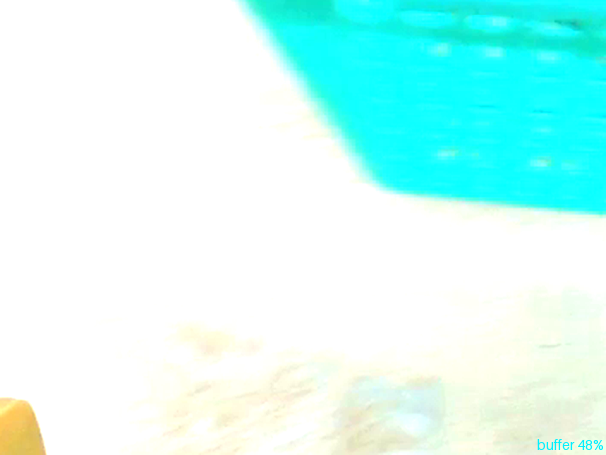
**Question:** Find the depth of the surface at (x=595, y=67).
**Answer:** Approximately 0.111 meters

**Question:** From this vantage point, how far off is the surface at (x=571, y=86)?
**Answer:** Approximately 0.118 meters

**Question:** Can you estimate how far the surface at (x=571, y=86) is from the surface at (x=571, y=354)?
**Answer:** Approximately 0.070 meters

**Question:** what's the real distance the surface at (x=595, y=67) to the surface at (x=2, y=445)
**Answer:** Approximately 0.107 meters

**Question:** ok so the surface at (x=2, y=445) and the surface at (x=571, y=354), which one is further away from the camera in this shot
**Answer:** The surface at (x=571, y=354)

